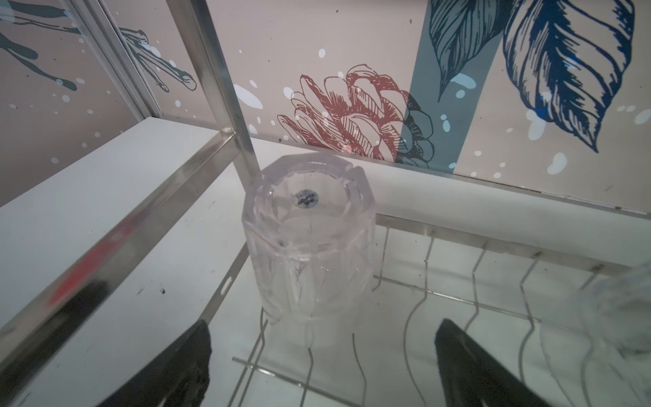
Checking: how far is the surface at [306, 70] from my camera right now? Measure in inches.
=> 13.7 inches
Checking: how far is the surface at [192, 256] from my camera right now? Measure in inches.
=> 10.2 inches
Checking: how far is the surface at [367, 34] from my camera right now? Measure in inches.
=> 11.4 inches
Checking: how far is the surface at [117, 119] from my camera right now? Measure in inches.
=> 19.0 inches
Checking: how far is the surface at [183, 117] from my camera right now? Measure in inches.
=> 20.0 inches
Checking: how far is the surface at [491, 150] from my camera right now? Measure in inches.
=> 12.5 inches
